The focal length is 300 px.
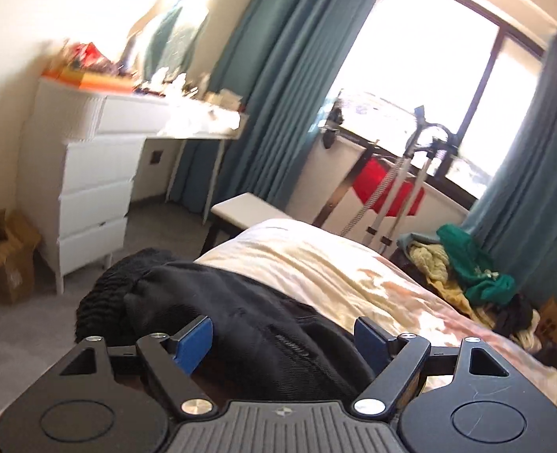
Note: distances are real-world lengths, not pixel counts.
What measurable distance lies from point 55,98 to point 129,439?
105.0 cm

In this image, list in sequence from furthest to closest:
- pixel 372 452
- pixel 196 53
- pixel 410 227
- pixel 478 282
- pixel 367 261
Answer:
pixel 410 227 > pixel 196 53 > pixel 478 282 > pixel 367 261 > pixel 372 452

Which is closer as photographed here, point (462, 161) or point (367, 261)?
point (367, 261)

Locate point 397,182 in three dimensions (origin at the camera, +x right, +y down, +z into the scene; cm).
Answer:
(55.4, -21.6, 129.5)

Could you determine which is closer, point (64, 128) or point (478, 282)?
point (64, 128)

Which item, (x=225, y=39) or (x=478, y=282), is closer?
(x=478, y=282)

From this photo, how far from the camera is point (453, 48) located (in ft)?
4.792

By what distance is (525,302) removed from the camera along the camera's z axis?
1.138m

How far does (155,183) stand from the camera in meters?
1.832

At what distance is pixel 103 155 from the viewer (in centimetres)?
85.8

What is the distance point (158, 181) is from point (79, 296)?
104.3 centimetres

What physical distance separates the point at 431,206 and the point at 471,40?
1.252 meters

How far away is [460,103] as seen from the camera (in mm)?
1533

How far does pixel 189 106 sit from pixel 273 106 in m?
0.705

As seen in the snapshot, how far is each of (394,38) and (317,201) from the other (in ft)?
4.233

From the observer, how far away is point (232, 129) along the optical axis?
157.0cm

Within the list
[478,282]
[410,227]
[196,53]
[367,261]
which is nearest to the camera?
[367,261]

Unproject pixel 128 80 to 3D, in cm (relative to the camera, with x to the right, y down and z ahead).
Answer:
(-51.7, -51.5, 83.1)

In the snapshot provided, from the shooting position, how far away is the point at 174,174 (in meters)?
1.927

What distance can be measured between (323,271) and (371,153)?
596mm

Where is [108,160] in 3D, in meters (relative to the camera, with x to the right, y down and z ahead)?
(-0.594, -0.241, 0.891)

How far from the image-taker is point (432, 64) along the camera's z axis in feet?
5.101

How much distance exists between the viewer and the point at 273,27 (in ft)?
5.156
